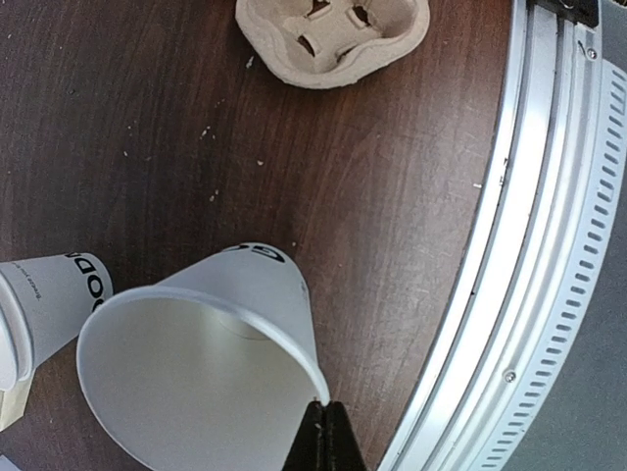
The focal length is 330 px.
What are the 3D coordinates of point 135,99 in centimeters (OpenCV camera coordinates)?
(-15.3, -11.9, 22.3)

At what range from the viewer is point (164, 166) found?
0.755 ft

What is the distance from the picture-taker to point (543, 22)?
18.0 centimetres

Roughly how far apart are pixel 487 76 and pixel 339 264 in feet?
0.57

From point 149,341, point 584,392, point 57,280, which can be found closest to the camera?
point 149,341

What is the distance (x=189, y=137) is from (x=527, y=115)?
251 millimetres

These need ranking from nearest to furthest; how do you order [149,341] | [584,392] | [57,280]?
[149,341] → [57,280] → [584,392]

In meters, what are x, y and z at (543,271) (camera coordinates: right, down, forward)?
(0.169, 0.020, 0.213)

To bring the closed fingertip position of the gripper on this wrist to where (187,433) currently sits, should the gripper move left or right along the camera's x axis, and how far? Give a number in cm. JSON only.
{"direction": "left", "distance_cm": 5.5}

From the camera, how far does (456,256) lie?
220 millimetres

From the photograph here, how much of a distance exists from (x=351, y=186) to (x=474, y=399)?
0.20 m

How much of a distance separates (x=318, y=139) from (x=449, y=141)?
0.09 meters

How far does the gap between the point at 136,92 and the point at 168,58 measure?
0.04m

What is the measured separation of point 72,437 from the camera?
30.7 cm

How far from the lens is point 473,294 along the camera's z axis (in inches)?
8.77

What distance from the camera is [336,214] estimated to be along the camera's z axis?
0.734 feet

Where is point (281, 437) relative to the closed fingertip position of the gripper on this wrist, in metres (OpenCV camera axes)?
(-0.017, 0.021, 0.020)

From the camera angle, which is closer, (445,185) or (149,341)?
(149,341)

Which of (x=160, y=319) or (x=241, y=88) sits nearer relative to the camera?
(x=160, y=319)

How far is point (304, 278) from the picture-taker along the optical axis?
233 millimetres

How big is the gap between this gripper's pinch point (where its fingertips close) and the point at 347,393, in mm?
168

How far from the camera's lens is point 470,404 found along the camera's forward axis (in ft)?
0.78

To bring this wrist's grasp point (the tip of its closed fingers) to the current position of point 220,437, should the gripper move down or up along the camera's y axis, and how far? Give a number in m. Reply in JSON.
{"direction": "down", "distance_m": 0.025}

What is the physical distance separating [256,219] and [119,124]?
149 mm

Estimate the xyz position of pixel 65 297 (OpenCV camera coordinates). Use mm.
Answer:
(-189, 38, 190)

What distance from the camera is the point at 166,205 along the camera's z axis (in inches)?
9.26
